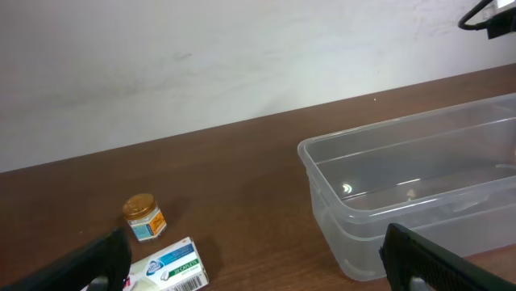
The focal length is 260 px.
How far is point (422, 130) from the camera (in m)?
0.320
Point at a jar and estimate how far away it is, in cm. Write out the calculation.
Location: (140, 209)
Edge pixels: (133, 196), (155, 237)
Apparent size = √((155 − 133)² + (237 − 196)²) = 47 px
Real size ≈ 5.9 cm
Depth = focal length × real size ÷ apparent size = 260 × 5.9 ÷ 47 = 32.6 cm
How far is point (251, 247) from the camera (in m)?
0.303
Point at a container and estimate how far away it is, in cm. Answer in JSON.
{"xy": [416, 170], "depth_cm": 34.7}
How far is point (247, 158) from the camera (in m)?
0.474
